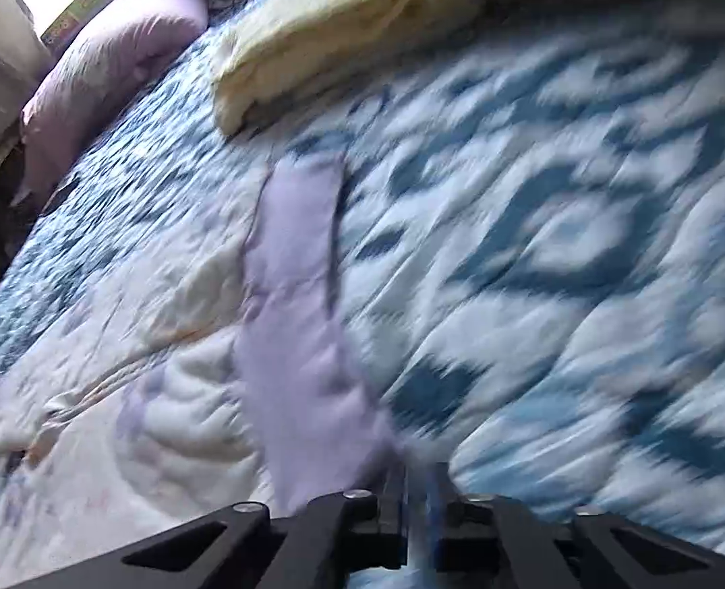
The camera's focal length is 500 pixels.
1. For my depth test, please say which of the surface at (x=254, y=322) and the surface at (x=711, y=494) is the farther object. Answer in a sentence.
The more distant is the surface at (x=254, y=322).
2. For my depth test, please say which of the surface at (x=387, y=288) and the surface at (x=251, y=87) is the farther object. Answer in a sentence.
The more distant is the surface at (x=251, y=87).
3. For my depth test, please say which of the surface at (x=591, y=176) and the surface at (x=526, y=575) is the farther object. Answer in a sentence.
The more distant is the surface at (x=591, y=176).
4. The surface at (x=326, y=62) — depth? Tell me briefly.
Looks like 39.8 centimetres.
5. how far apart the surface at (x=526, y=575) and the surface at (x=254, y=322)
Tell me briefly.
About 18.7 centimetres.
